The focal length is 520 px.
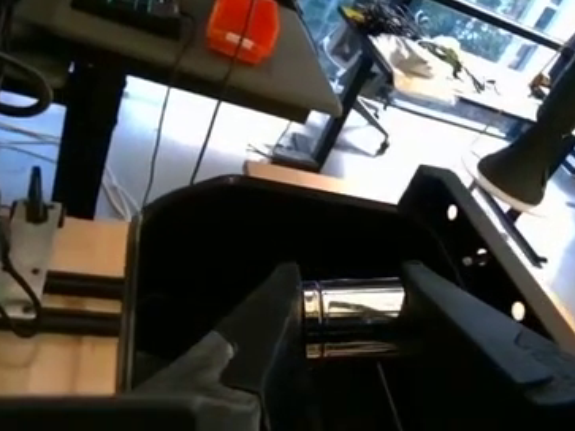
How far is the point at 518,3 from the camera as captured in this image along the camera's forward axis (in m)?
3.38

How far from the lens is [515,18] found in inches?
135.44

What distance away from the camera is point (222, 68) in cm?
78.7

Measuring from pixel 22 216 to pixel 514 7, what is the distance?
362.2 cm

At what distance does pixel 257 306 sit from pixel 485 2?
3.82 m

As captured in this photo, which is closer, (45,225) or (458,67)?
(45,225)

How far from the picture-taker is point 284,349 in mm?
76

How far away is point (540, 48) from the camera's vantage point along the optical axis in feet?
11.70

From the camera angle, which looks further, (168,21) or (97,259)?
(168,21)

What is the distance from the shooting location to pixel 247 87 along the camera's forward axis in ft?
2.59

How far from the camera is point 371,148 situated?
3.01 metres

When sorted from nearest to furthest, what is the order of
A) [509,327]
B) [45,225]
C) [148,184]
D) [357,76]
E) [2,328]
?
[509,327], [2,328], [45,225], [148,184], [357,76]

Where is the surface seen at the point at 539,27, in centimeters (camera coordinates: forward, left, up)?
(349.7, -177.9, 132.5)

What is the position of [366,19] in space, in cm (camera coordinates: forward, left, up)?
(231.9, -36.7, 90.2)

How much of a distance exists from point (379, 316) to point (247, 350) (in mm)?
38

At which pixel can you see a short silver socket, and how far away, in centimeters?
(354, 301), 9.9 centimeters

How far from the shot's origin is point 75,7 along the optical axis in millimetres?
748

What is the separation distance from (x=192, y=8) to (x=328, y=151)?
1714 mm
